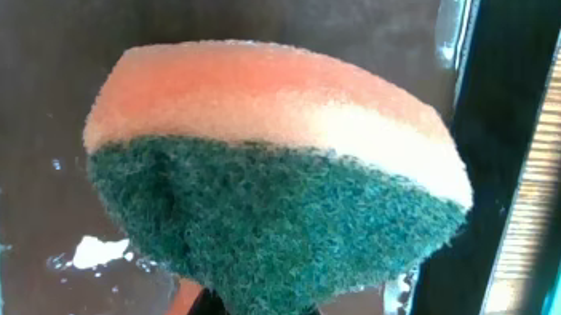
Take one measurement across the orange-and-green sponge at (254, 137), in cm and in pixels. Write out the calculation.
True size ≈ 4.4 cm
Endpoints: (187, 41), (359, 288)
Apparent size = sqrt((359 - 187)^2 + (288 - 41)^2) = 301 px
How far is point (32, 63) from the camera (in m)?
0.17
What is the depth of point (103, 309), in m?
0.21
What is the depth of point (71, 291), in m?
0.20
